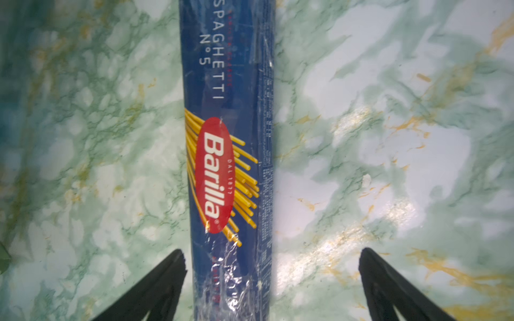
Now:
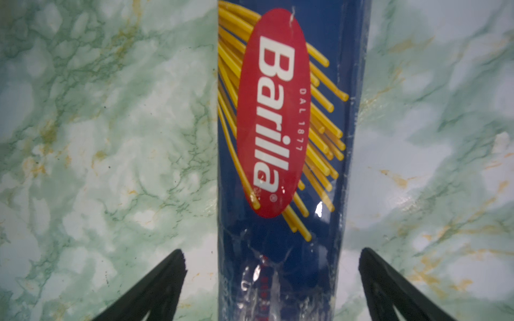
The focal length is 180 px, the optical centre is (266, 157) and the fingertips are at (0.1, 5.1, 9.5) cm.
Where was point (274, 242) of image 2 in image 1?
[219, 247]
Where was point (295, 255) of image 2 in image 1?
[232, 255]
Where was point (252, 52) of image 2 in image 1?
[200, 140]
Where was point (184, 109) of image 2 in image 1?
[173, 158]
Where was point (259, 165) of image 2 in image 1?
[208, 203]
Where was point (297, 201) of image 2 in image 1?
[231, 223]
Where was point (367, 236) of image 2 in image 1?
[294, 242]
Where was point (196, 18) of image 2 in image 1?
[178, 99]
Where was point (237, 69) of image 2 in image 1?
[194, 148]
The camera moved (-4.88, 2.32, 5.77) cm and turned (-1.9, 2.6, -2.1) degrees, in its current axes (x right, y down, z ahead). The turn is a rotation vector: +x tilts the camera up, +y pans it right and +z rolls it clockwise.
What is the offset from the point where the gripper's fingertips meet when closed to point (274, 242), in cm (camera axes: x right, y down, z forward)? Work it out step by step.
In image 1: (219, 247)
Lens distortion: small
Without the rotation = (219, 247) rotated by (1.9, -2.6, 2.1) degrees = (208, 239)
Parallax in x = 208 - 274 = -66 px
Pixels from centre = 208 - 266 = -58 px
Depth = (focal length * move right - pixels from centre * move ahead) / parallax = (180 * (-4.88) - (-58) * 5.77) / (-66) = (-878.4 - (-334.66)) / (-66) = -543.74 / (-66) = 8.2 cm
Right of the camera ≈ 0.4 cm
Down from the camera ≈ 3.6 cm
Offset = (right, down, depth) - fingertips = (0.4, 3.6, 8.2) - (0.1, 5.1, 9.5) = (0.3, -1.5, -1.3) cm
If I closed now, would that point be between the fingertips? no
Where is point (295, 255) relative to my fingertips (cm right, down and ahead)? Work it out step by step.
In image 1: (232, 255)
Lens distortion: small
Without the rotation = (232, 255) rotated by (1.9, -2.6, 2.1) degrees = (221, 247)
Parallax in x = 221 - 295 = -74 px
Pixels from centre = 221 - 266 = -45 px
Depth = (focal length * move right - pixels from centre * move ahead) / parallax = (180 * (-4.88) - (-45) * 5.77) / (-74) = (-878.4 - (-259.65)) / (-74) = -618.75 / (-74) = 8.4 cm
Right of the camera ≈ 1.4 cm
Down from the camera ≈ 4.3 cm
Offset = (right, down, depth) - fingertips = (1.4, 4.3, 8.4) - (0.1, 5.1, 9.5) = (1.3, -0.8, -1.1) cm
If I closed now, would that point be between the fingertips? maybe
